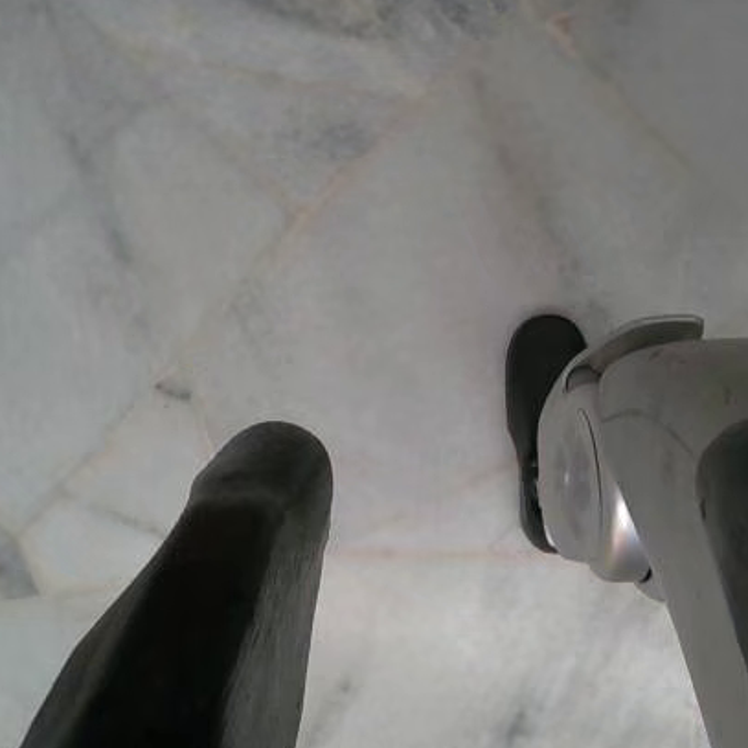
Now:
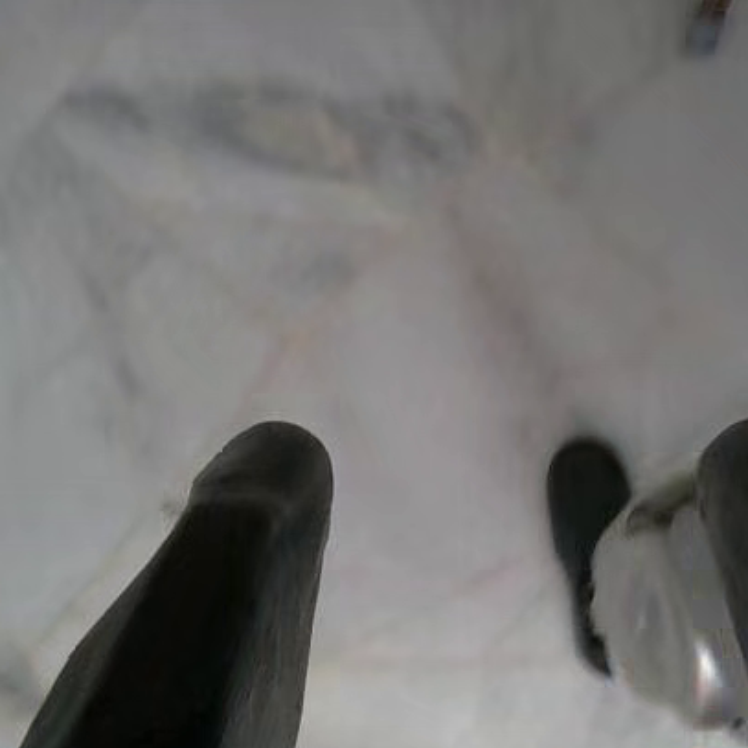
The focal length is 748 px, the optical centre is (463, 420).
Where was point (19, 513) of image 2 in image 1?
[0, 389]
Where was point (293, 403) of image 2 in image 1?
[297, 280]
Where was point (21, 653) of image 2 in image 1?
[8, 535]
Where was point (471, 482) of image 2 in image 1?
[484, 372]
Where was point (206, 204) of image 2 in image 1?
[204, 55]
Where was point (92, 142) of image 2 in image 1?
out of view
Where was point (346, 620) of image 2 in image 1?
[350, 508]
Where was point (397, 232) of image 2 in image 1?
[416, 99]
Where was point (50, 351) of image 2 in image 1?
[29, 214]
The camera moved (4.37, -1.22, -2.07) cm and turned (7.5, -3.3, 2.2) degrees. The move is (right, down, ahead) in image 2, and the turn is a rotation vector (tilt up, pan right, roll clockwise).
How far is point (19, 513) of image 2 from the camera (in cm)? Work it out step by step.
Same point in image 1: (0, 389)
Lens distortion: small
Without the rotation = (0, 389) rotated by (-7.5, 3.3, -2.2) degrees = (57, 503)
Disparity in x = 57 − 19 = 38 px
Pixels from centre = 57 − 463 = -406 px
Depth = (focal length × move right − pixels from centre × move ahead) / disparity = (748 × 4.37 − (-406) × (-2.07)) / 38 = (3268.76 − 840.42) / 38 = 2428.34 / 38 = 63.9 cm
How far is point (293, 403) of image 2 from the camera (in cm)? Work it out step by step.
Same point in image 1: (297, 280)
Lens distortion: small
Without the rotation = (297, 280) rotated by (-7.5, 3.3, -2.2) degrees = (341, 386)
Disparity in x = 341 − 293 = 48 px
Pixels from centre = 341 − 463 = -122 px
Depth = (focal length × move right − pixels from centre × move ahead) / disparity = (748 × 4.37 − (-122) × (-2.07)) / 48 = (3268.76 − 252.54) / 48 = 3016.22 / 48 = 62.8 cm
